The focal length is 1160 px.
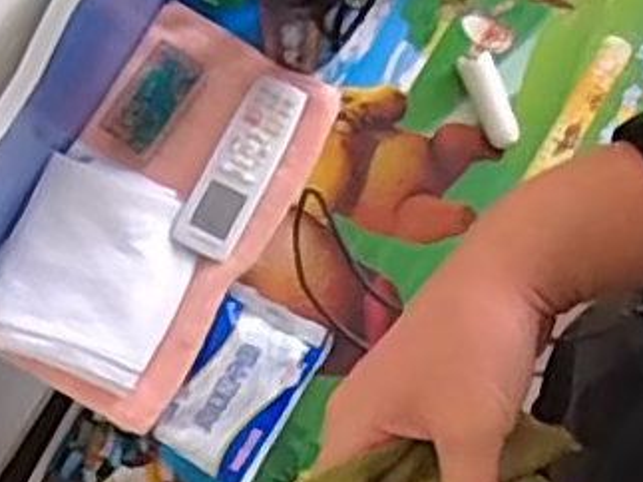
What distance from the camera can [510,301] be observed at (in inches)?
17.55

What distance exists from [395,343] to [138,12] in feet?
2.012

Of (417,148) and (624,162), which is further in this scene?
(417,148)

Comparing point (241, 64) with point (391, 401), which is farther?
point (241, 64)

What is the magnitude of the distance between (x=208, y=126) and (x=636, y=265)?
559 mm

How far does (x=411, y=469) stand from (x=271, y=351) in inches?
19.04

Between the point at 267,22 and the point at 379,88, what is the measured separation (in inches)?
4.62

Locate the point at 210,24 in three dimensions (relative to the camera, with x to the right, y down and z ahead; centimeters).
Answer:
(-9.4, -18.3, 98.4)

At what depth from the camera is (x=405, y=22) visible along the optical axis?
1.007 metres

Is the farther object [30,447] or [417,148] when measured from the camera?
[30,447]

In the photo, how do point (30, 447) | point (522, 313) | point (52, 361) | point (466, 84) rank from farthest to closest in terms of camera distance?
point (30, 447) > point (466, 84) > point (52, 361) > point (522, 313)

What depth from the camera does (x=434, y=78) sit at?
1008 millimetres

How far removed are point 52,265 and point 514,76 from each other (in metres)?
0.423

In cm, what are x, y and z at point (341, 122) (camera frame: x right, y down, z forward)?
(1.7, -10.2, 100.0)

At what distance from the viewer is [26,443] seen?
56.87 inches

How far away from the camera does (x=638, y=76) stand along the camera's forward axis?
1.019 metres

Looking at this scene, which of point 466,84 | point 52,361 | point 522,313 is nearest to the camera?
point 522,313

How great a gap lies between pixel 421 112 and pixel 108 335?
0.330 m

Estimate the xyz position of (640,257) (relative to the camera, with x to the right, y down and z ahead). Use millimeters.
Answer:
(125, 7, 459)

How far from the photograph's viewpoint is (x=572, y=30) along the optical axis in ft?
3.335

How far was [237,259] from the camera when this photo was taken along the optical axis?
0.954 metres

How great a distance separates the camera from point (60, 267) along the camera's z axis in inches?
36.05

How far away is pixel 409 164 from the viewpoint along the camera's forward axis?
994 millimetres
